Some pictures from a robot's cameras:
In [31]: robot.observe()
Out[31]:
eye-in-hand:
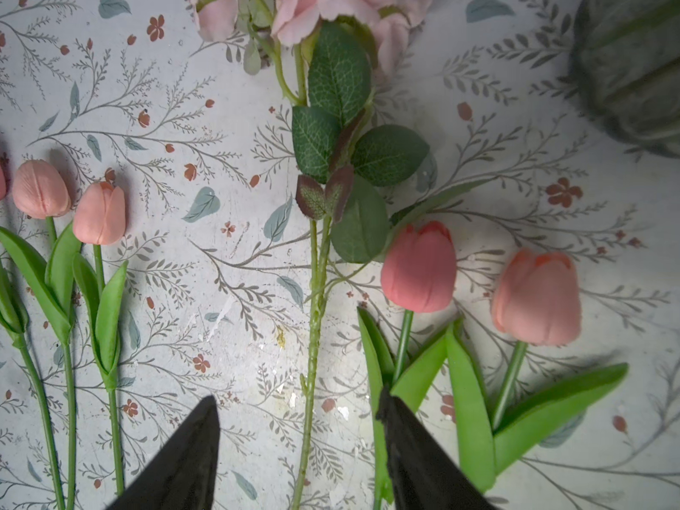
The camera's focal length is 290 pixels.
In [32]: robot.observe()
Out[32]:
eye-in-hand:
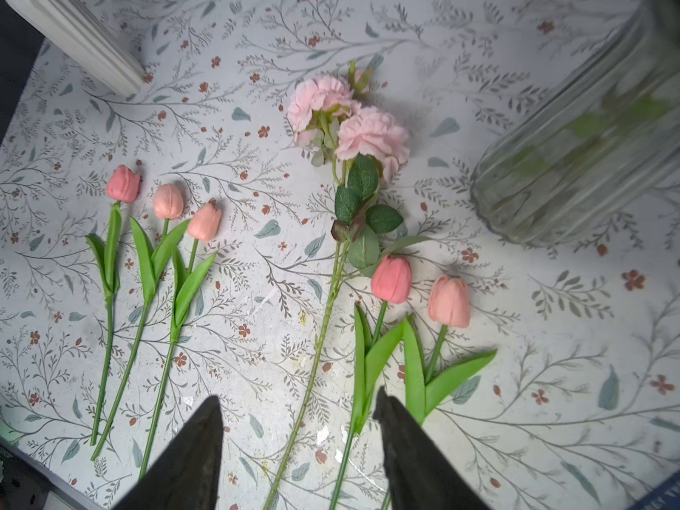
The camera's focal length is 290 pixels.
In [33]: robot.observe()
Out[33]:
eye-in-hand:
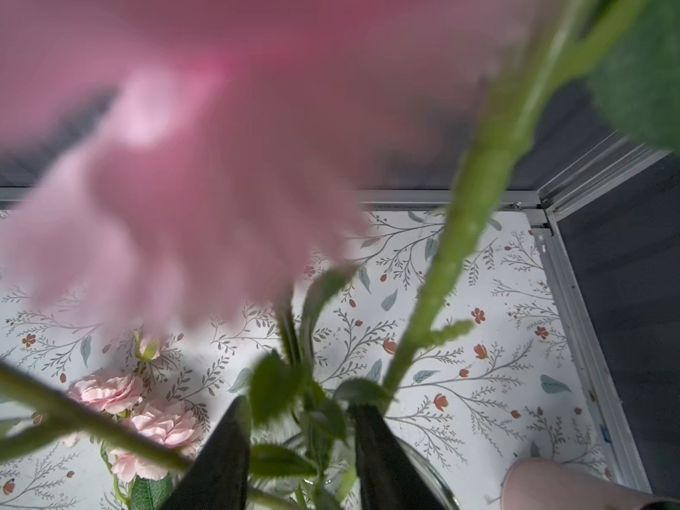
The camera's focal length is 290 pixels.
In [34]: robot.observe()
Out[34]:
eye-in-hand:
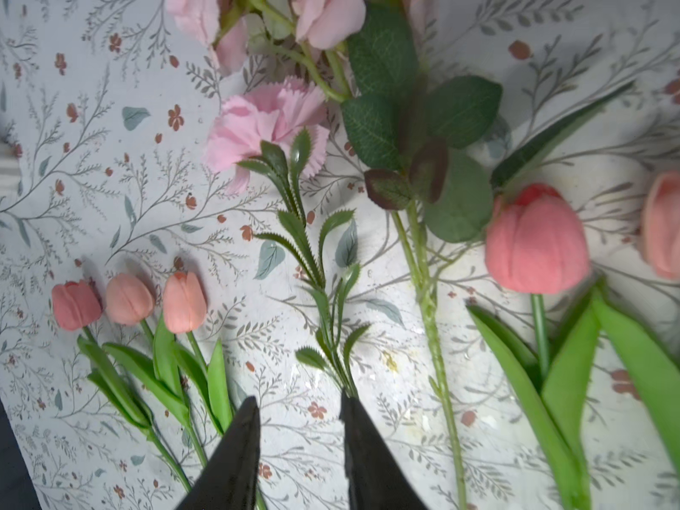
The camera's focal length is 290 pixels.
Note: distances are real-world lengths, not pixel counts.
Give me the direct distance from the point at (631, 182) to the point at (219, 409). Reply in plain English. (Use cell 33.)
Estimated: 21.2 in.
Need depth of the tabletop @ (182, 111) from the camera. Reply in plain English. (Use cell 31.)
That's 7.6 in.
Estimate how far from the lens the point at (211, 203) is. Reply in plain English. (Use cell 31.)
7.8 in, roughly.
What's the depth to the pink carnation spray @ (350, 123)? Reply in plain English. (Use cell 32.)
11.3 in from the camera.
